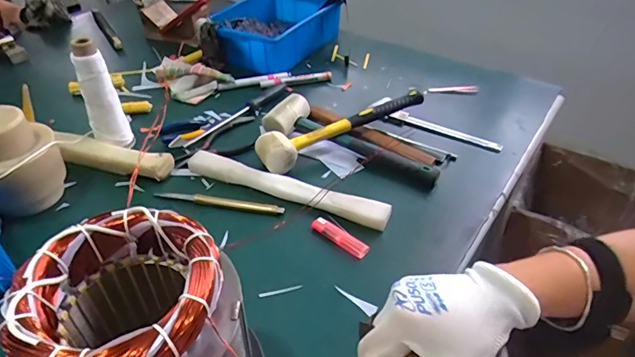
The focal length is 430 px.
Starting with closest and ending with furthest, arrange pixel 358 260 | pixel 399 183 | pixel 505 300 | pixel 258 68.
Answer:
pixel 505 300
pixel 358 260
pixel 399 183
pixel 258 68

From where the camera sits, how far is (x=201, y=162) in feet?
2.075

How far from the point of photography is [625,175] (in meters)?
1.253

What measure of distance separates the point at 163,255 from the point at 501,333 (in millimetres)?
258

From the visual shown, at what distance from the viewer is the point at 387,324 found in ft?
1.020

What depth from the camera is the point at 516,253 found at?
1.075 m

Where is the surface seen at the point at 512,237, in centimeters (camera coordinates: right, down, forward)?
(48.3, 14.7, 107.2)

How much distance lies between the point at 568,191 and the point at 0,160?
1.393m

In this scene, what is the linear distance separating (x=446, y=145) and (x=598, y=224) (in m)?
0.970

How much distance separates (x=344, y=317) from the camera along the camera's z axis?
1.485ft

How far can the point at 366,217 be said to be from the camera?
0.553m

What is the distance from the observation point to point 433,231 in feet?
1.813

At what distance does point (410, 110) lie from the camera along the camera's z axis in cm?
75.7

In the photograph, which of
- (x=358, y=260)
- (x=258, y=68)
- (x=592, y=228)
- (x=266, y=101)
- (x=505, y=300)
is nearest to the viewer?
(x=505, y=300)

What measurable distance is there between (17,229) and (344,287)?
0.432m

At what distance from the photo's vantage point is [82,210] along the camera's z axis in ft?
1.928

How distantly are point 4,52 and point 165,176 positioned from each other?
2.082ft

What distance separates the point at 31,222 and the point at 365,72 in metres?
0.686

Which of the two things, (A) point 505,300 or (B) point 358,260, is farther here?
(B) point 358,260

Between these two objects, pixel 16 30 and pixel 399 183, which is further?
pixel 16 30

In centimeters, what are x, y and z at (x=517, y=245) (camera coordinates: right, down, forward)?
(49.6, 16.6, 107.0)

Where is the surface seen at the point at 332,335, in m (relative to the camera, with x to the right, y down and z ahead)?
(0.016, 0.159, 0.438)

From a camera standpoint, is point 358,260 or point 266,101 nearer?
point 358,260
